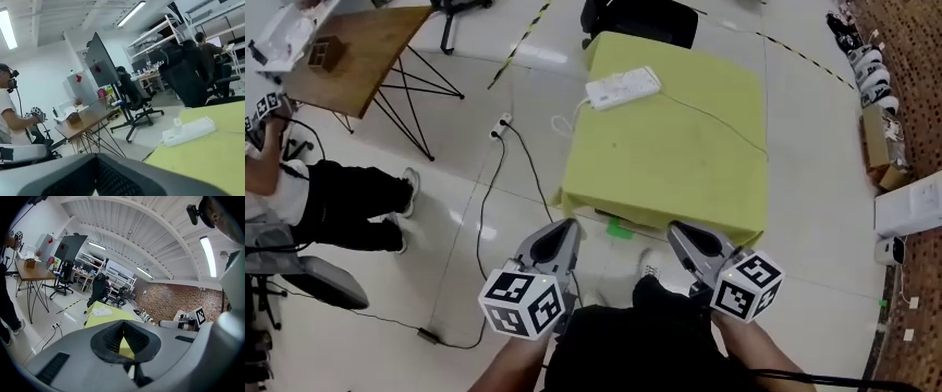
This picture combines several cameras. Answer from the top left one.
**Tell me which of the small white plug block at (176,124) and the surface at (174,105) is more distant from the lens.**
The surface at (174,105) is deeper.

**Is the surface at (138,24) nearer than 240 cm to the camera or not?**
no

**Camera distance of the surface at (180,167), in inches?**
15.4 in or so.

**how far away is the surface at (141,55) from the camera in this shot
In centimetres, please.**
Around 471.2 cm.

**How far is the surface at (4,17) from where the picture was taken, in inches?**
It's about 41.2 in away.

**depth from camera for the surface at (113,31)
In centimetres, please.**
Close to 427.1 cm.

